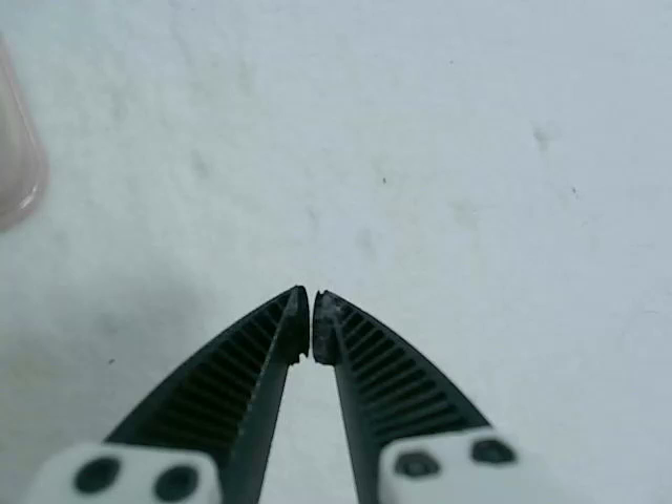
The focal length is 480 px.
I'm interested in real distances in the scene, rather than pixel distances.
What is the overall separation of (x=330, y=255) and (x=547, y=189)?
12.7cm

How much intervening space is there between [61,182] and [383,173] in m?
0.117

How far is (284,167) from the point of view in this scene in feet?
0.588

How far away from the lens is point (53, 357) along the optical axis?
0.448 ft

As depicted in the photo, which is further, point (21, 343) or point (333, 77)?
point (333, 77)

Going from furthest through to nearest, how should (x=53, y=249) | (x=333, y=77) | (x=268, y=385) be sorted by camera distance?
(x=333, y=77)
(x=53, y=249)
(x=268, y=385)

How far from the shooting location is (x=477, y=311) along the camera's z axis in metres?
0.206

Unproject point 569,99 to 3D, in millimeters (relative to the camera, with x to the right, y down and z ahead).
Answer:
(130, -79, 261)

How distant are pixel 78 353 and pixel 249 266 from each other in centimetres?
5.8

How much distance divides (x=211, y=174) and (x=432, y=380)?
0.108 metres

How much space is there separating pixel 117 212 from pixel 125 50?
0.056m

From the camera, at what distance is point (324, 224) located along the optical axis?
18.2 centimetres

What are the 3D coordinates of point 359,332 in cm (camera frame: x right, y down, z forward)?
(0.7, 2.1, 11.3)

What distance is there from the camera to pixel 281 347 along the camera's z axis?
0.372 ft

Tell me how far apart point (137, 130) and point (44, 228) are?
0.139ft

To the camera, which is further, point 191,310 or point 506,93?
point 506,93

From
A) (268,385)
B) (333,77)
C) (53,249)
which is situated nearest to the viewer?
(268,385)

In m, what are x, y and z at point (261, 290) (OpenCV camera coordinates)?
(-0.024, 0.016, 0.167)

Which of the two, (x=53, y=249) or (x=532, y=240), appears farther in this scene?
(x=532, y=240)

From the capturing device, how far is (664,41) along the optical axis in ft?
1.027

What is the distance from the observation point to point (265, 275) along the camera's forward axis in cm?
16.8

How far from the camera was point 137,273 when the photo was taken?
15.1cm

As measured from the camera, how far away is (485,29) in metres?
0.244
